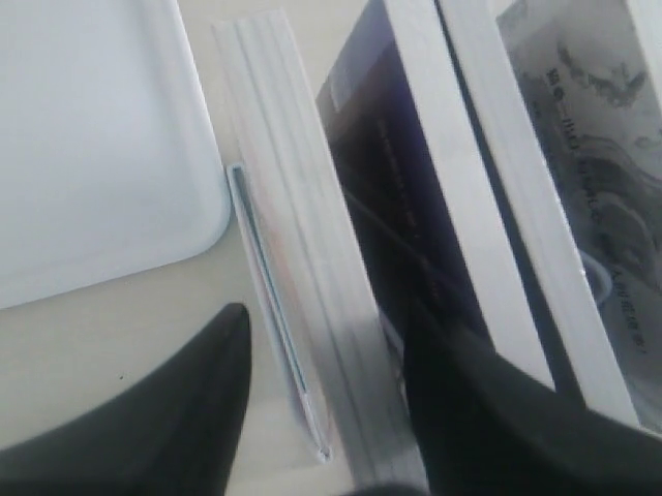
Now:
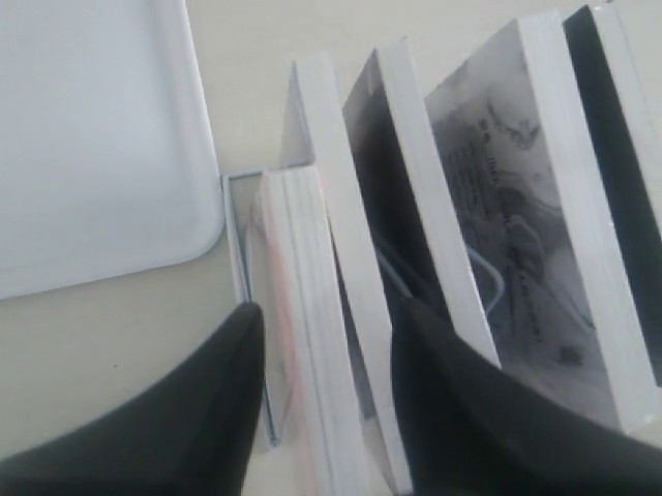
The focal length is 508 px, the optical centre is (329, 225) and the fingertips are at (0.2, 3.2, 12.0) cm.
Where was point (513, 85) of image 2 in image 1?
[601, 20]
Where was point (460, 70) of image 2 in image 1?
[517, 6]
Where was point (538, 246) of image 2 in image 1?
[644, 232]
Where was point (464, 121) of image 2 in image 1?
[526, 73]
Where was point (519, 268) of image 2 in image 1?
[613, 260]
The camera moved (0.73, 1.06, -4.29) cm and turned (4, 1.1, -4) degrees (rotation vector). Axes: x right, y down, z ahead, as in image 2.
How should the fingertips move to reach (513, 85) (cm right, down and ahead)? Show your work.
Match in image 1: (601, 20)
Lens distortion: small
Corrected for the turn = (601, 20) rotated by (-4, -1.1, 4) degrees = (594, 80)
Parallax in x = 594 - 513 = 81 px
Pixels from centre = 594 - 329 = 265 px
Depth = (focal length * move right - pixels from centre * move ahead) / parallax = (508 * 0.73 - 265 * (-4.29)) / 81 = (370.84 - (-1136.85)) / 81 = 1507.69 / 81 = 18.6 cm
Right of the camera = (x - centre x) * depth / focal length = (513 - 329) * 18.6 / 508 = 6.7 cm
Down from the camera = (y - centre y) * depth / focal length = (85 - 225) * 18.6 / 508 = -5.1 cm
From the fingertips = (right, down, depth) - fingertips = (6.7, -5.1, 18.6) - (0.2, 3.2, 12.0) = (6.5, -8.3, 6.6) cm
Is that point where the fingertips would close? no
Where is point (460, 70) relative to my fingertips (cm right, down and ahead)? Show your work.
Match in image 1: (517, 6)
Lens distortion: small
Corrected for the turn = (517, 6) rotated by (-4, -1.1, 4) degrees = (514, 61)
Parallax in x = 514 - 460 = 54 px
Pixels from centre = 514 - 329 = 185 px
Depth = (focal length * move right - pixels from centre * move ahead) / parallax = (508 * 0.73 - 185 * (-4.29)) / 54 = (370.84 - (-793.65)) / 54 = 1164.49 / 54 = 21.6 cm
Right of the camera = (x - centre x) * depth / focal length = (460 - 329) * 21.6 / 508 = 5.6 cm
Down from the camera = (y - centre y) * depth / focal length = (70 - 225) * 21.6 / 508 = -6.6 cm
From the fingertips = (right, down, depth) - fingertips = (5.6, -6.6, 21.6) - (0.2, 3.2, 12.0) = (5.4, -9.8, 9.6) cm
Is that point where the fingertips would close? no
